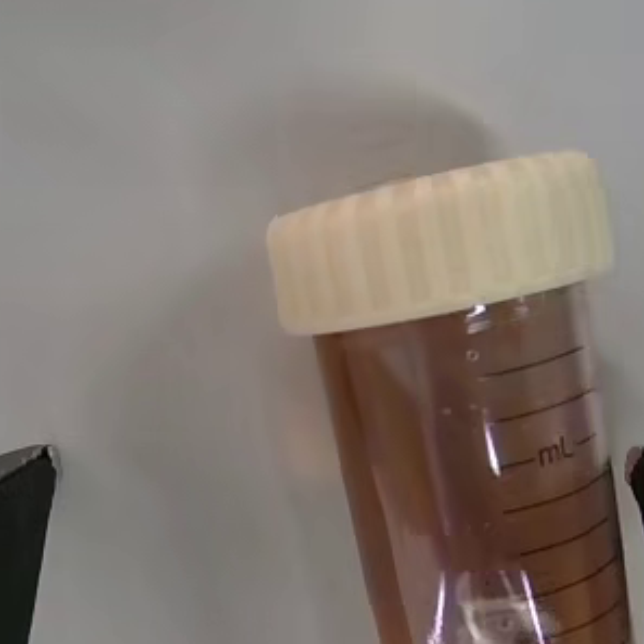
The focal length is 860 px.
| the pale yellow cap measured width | 1.3 cm. |
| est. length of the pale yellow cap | 3.5 cm. |
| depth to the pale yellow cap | 8.2 cm. |
